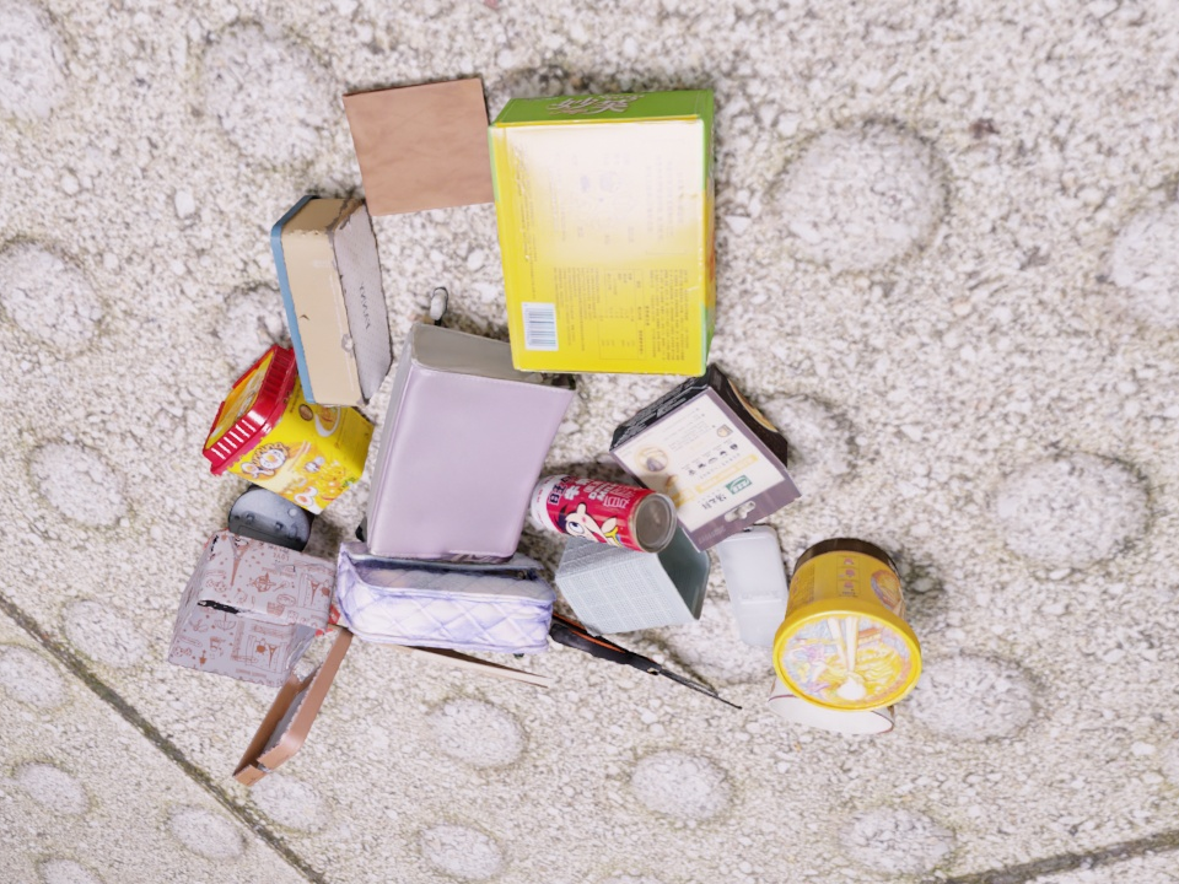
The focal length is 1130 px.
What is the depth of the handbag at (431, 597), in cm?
104.3
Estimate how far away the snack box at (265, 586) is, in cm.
121.8
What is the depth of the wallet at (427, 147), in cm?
89.2
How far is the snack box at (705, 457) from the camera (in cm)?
96.6
